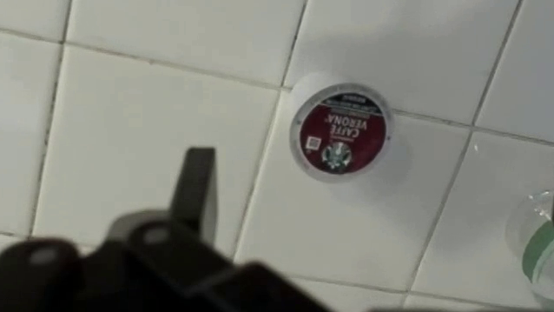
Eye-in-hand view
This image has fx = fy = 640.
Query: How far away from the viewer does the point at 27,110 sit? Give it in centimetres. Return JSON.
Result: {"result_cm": 32.0}
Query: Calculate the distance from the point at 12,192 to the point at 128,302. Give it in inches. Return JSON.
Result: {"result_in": 9.9}
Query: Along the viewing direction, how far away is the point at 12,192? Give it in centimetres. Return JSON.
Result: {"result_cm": 33.8}
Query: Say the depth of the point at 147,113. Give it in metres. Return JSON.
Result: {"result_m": 0.330}
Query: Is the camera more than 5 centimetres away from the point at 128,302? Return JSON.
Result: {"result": true}
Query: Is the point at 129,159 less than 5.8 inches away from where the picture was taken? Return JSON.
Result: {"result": false}
